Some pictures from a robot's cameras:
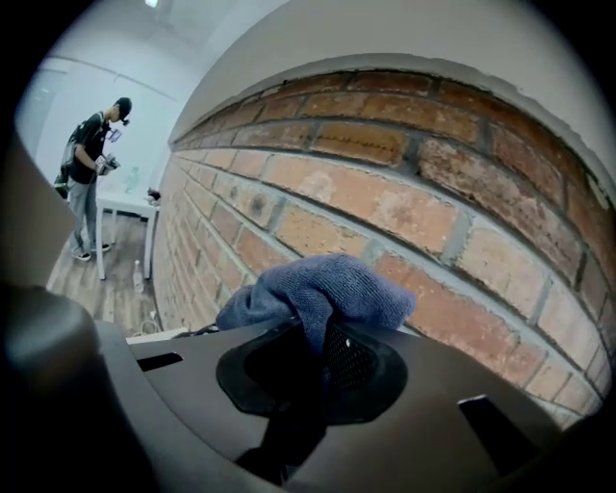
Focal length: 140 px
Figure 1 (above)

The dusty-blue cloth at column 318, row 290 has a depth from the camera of 8.9 centimeters.
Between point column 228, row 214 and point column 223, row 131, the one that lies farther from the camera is point column 223, row 131.
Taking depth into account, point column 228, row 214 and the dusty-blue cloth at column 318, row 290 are 22.8 centimeters apart.
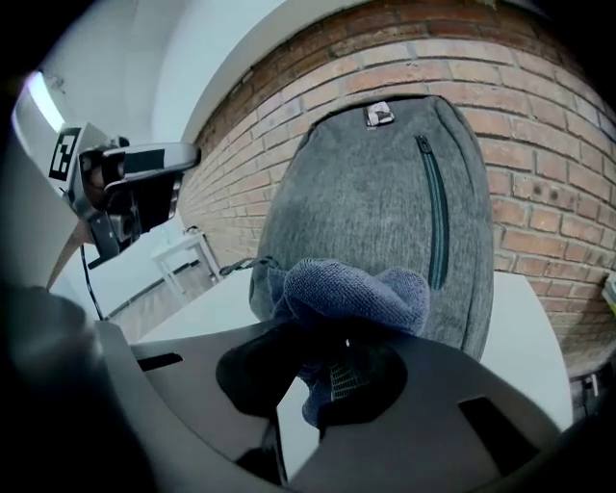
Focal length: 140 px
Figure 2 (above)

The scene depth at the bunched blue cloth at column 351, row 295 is 7.9 centimeters.
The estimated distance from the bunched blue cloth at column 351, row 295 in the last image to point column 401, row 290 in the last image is 3.3 centimeters.
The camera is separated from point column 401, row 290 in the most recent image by 8.0 centimeters.
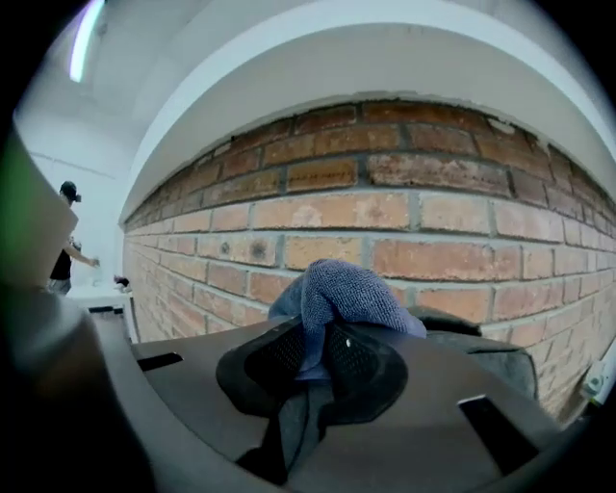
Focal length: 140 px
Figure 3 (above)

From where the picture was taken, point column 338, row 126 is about 19.4 centimeters away.
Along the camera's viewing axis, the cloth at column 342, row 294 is 8.4 centimeters out.
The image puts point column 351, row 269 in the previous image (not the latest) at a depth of 8.7 centimeters.
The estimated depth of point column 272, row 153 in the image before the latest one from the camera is 43.4 centimeters.
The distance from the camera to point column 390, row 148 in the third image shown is 16.8 centimeters.
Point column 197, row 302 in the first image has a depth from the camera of 28.6 centimeters.
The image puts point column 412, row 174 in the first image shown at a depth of 10.7 centimeters.
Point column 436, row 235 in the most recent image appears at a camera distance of 14.5 centimeters.
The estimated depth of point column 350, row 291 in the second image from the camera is 7.9 centimeters.
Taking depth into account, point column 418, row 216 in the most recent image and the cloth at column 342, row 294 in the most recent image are 14.5 centimeters apart.
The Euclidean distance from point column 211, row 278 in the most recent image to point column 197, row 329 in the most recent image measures 15.3 centimeters.
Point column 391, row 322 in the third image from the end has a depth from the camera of 7.9 centimeters.
